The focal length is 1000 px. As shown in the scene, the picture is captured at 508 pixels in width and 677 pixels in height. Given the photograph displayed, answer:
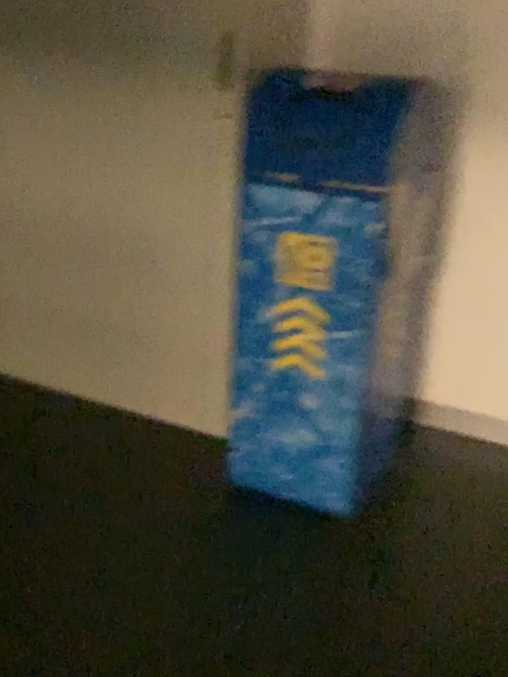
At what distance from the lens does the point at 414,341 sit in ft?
9.16

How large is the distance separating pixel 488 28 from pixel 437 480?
1220mm

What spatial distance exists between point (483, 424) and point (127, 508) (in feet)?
3.71

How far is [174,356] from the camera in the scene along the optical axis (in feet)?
9.66

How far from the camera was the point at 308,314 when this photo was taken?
2437mm

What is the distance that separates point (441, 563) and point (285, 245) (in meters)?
0.86

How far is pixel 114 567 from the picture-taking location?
233cm

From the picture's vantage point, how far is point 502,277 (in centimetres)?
287

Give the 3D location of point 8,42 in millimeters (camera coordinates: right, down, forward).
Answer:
(-708, -855, 2827)

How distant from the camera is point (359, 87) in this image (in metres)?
2.29

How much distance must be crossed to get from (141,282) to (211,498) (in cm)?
68

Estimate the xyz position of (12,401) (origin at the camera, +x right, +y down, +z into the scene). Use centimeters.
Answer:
(-76, 20, 308)

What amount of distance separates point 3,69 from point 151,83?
50cm

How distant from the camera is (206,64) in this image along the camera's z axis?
102 inches

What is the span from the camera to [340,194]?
7.58 feet

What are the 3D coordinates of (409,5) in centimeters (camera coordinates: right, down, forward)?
(42, -90, 272)

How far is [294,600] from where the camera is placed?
2.27m
